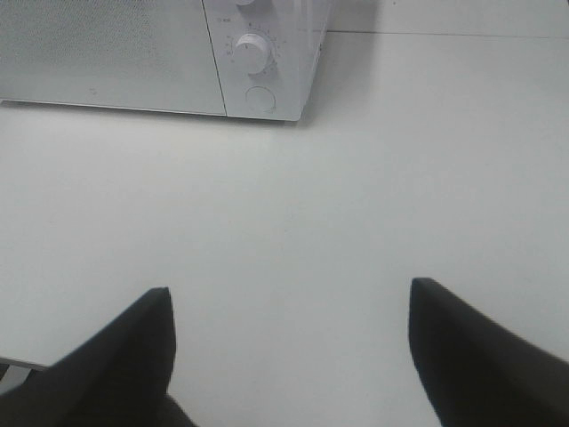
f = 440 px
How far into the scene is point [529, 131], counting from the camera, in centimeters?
51.7 centimeters.

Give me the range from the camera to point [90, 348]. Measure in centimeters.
8.5 centimeters.

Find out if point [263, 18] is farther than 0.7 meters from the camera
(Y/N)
N.

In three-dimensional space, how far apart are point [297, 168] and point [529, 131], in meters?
0.272 meters.

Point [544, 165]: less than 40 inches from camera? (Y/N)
Y.

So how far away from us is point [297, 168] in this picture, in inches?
19.6 inches.

